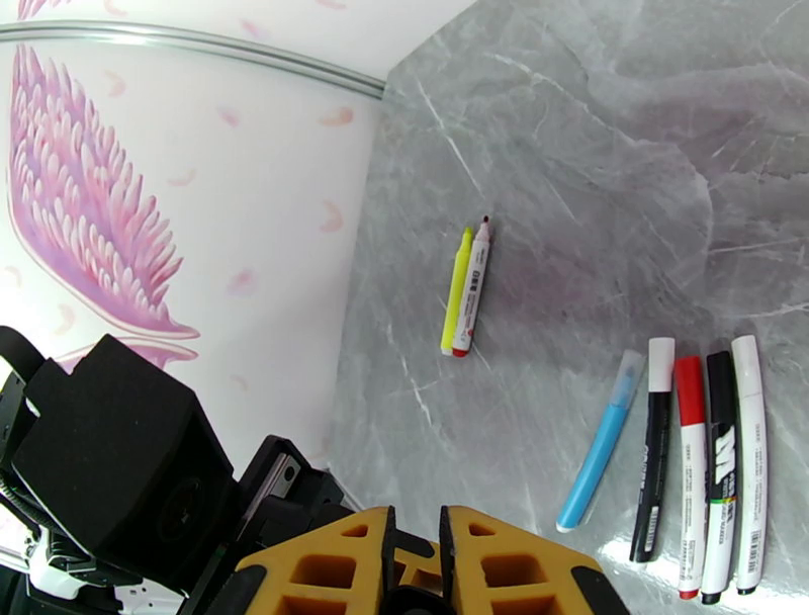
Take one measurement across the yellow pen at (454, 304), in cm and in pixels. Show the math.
Physical size ≈ 12.3 cm
Edges: (445, 354), (468, 227)
Apparent size = √((468 - 445)² + (354 - 227)²) = 129 px
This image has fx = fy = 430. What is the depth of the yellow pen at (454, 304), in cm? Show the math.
Distance from the camera = focal length · physical size / apparent size = 430 · 12.3 / 129 = 41.0 cm
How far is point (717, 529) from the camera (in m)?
0.155
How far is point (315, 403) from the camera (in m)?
0.725
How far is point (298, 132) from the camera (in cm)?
68.3
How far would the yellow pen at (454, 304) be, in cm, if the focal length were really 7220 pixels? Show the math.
Distance from the camera = focal length · physical size / apparent size = 7220 · 12.3 / 129 = 688.4 cm
